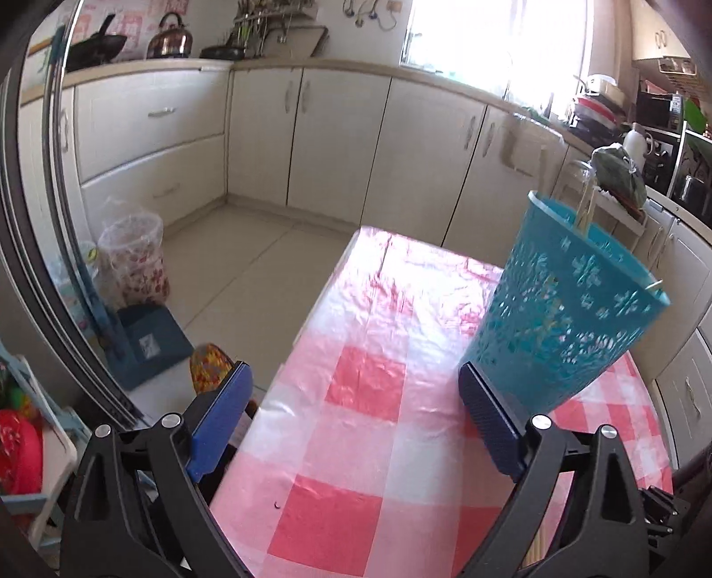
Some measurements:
deeper object, the surface at x=144, y=369 vs the surface at x=230, y=290	the surface at x=230, y=290
depth diff the surface at x=341, y=232 - the blue box at x=147, y=343	66.2 cm
far object the floral bin at x=134, y=258 vs the surface at x=238, y=266	the surface at x=238, y=266
the surface at x=273, y=315 depth (from camera)	83.0 cm
the surface at x=455, y=224 or the surface at x=307, y=361 farther away	the surface at x=455, y=224
distance the floral bin at x=134, y=258 to the blue box at x=147, y=343	24.0 cm
